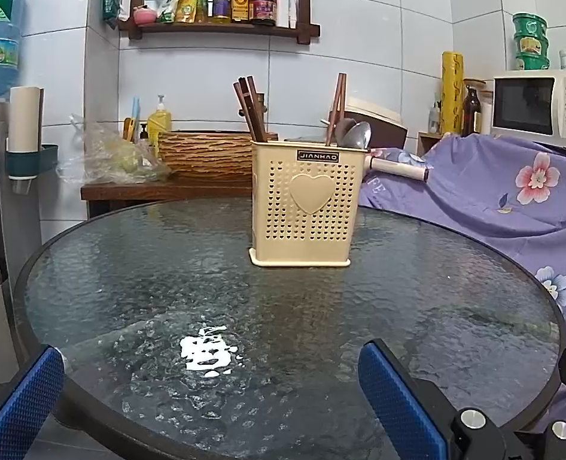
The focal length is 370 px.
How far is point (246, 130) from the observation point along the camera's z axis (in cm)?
139.9

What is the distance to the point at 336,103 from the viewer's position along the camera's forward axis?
1.659 ft

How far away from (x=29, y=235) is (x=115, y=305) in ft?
2.596

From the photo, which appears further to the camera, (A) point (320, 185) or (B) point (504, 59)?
(B) point (504, 59)

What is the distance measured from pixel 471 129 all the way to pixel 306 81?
67.4 centimetres

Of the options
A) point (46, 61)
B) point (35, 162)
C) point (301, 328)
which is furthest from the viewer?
point (46, 61)

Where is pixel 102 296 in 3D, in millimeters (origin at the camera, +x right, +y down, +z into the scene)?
(-187, 70, 348)

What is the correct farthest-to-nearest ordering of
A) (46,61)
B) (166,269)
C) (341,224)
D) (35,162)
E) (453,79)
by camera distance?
(453,79), (46,61), (35,162), (341,224), (166,269)

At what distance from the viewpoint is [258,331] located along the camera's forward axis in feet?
1.059

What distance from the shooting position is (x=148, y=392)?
0.742 feet

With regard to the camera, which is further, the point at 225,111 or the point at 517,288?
the point at 225,111

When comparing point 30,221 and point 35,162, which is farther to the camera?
point 30,221

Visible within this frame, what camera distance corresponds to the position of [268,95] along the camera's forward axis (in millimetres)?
1378

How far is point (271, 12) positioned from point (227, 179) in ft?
2.227

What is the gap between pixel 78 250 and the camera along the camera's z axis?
18.04 inches

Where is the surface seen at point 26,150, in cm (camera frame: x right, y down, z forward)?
(-60.6, -19.9, 71.1)

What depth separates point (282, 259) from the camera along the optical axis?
1.551 feet

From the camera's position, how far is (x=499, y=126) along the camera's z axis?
114.6cm

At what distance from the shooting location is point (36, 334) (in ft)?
0.857

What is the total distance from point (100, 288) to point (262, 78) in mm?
1200

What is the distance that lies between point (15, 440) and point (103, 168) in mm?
1019

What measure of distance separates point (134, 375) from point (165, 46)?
1339 mm

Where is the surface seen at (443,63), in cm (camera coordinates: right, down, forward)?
(70.5, -68.7, 134.2)
